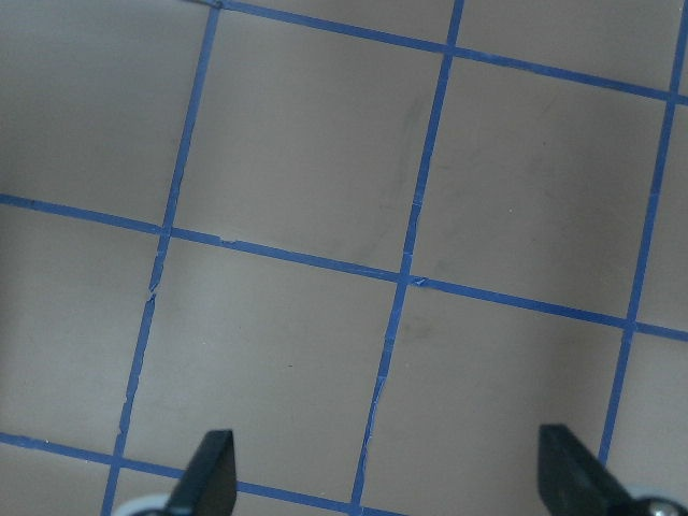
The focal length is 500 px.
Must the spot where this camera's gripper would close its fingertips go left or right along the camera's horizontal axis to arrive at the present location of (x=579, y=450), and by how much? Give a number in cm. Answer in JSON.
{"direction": "right", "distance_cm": 4.8}

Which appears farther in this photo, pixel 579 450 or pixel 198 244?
pixel 198 244

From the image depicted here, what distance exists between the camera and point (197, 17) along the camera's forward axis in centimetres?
50.6

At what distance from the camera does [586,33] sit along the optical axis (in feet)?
1.673

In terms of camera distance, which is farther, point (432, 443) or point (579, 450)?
point (432, 443)

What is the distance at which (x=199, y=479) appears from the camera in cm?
11.7

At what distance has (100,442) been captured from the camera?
1.639ft

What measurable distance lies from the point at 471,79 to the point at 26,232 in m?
0.476

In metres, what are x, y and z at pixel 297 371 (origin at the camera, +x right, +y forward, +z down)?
(-0.049, 0.503, 0.113)

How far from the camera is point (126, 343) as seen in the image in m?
0.500

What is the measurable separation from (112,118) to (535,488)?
0.569 meters

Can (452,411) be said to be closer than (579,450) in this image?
No

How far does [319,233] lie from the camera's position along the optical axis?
50.5 cm

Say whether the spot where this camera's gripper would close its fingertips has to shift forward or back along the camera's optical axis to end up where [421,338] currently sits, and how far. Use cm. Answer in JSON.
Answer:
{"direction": "forward", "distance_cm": 34.5}

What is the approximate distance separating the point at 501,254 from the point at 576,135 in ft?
0.471

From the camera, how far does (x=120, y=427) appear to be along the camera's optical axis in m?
0.500

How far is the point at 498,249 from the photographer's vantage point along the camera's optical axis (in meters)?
0.507

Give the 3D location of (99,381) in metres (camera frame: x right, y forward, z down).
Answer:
(-0.247, 0.500, 0.122)

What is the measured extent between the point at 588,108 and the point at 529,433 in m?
0.337

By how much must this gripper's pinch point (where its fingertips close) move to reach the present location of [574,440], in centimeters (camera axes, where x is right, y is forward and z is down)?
(4.9, -2.7, -0.9)

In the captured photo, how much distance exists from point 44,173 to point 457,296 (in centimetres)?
43.4

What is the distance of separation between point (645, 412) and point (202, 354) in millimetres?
453

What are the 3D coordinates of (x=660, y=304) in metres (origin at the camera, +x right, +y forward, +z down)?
(0.322, 0.508, 0.046)

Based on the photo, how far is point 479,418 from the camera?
505 millimetres

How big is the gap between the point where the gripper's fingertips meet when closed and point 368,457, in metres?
0.371
